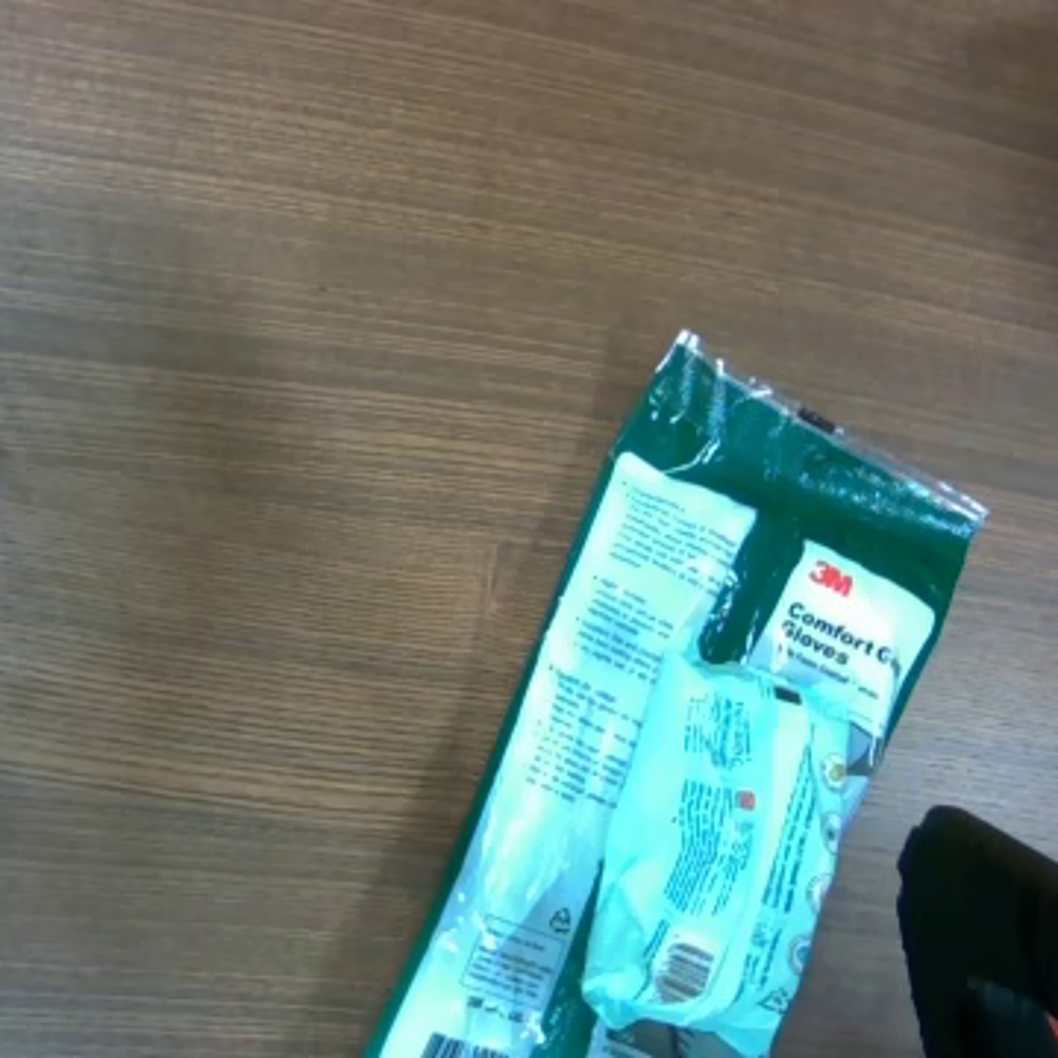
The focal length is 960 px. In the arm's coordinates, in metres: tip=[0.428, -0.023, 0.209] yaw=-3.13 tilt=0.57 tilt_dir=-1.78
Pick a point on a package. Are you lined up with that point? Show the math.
Package: pixel (759, 533)
Going straight down, the gripper lands at: (303, 701)
Error right in the image ≈ 0.153 m
Error up in the image ≈ 0.058 m
Image right, in the arm's axes = (cos(yaw), sin(yaw)) = (cos(-3.13), sin(-3.13)) = (-1.000, -0.012)
Image up, in the arm's axes = (-sin(yaw), cos(yaw)) = (0.012, -1.000)
Move = error right * image right + error up * image up = 0.153 * (-1.000, -0.012) + 0.058 * (0.012, -1.000) = (-0.152, -0.060) m
Target = tip + move = (0.428, -0.023) + (-0.152, -0.060) = (0.276, -0.083) m
Length of the move = sqrt((-0.152)^2 + (-0.060)^2) = 0.163 m
Lined up (within 0.02 m)? 0.163 >= 0.02, so no
